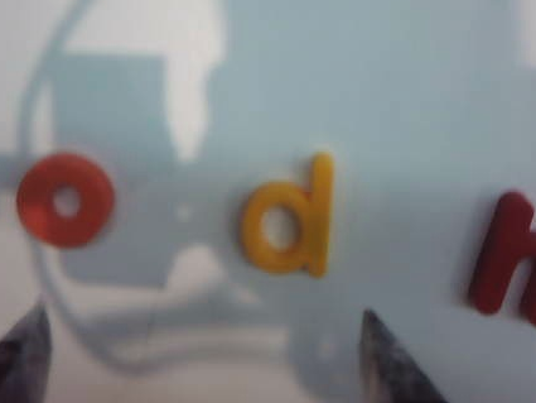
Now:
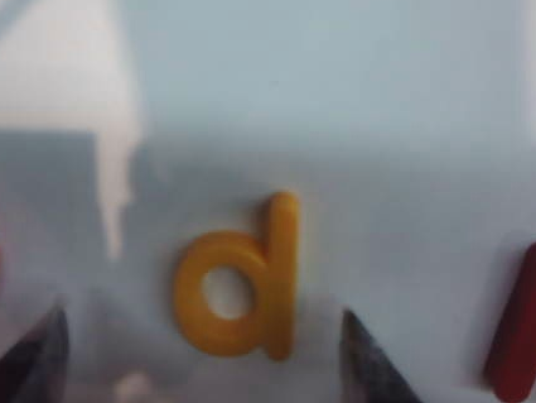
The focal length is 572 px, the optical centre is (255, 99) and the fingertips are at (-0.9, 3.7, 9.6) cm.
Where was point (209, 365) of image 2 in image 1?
[265, 283]
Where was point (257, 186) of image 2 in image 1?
[303, 145]
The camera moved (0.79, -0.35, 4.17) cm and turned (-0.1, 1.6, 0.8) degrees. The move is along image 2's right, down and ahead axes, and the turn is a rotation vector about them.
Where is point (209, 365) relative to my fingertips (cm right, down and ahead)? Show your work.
In image 1: (265, 283)
Lens distortion: small
Corrected for the turn = (265, 283) rotated by (0.1, -1.6, -0.8) degrees = (252, 282)
Shift in y = 282 − 365 = -83 px
Pixels from centre = 282 − 99 = 183 px
Depth = (focal length × move down − pixels from centre × move ahead) ÷ shift = (572 × (-0.35) − 183 × 4.17) ÷ (-83) = (-200.2 − 763.11) ÷ (-83) = -963.31 ÷ (-83) = 11.6 cm
Right of the camera = (x − centre x) × depth ÷ focal length = (209 − 255) × 11.6 ÷ 572 = -0.9 cm
Down from the camera = (y − centre y) × depth ÷ focal length = (365 − 99) × 11.6 ÷ 572 = 5.4 cm
From the fingertips = (right, down, depth) − fingertips = (-0.9, 5.4, 11.6) − (-0.9, 3.7, 9.6) = (0.0, 1.7, 2.0) cm
Between the fingers? no
